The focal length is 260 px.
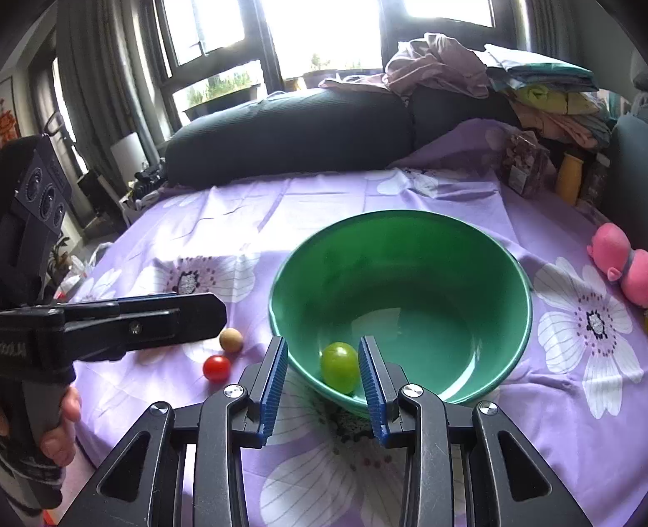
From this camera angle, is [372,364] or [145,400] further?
[145,400]

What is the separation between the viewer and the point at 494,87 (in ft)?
1.29

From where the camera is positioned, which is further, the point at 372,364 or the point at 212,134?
the point at 212,134

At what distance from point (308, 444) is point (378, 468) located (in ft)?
0.18

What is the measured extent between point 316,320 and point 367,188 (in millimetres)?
310

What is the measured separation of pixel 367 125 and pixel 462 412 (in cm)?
60.2

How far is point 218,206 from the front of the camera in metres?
0.52

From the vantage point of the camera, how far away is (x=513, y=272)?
168mm

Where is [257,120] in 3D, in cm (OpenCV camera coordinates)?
(-17.2, -37.4, 58.1)

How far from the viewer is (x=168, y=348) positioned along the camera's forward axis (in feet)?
0.84

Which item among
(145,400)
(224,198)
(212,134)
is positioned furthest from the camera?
(212,134)

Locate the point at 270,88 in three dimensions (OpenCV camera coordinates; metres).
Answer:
(-0.262, -0.861, 1.034)

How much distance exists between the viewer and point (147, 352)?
25.3 centimetres

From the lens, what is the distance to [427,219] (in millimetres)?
244

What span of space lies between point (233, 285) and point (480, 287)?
0.904 ft

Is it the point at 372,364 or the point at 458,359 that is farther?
the point at 458,359

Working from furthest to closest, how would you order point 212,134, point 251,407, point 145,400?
point 212,134 → point 145,400 → point 251,407

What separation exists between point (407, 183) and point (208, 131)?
22.61 inches

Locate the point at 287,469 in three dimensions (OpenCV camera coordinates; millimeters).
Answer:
(-26, 140, 133)

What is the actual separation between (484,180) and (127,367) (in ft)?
2.16

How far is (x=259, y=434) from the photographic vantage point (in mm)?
61

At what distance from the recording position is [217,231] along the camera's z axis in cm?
42.5

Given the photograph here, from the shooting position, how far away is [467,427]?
0.06 meters
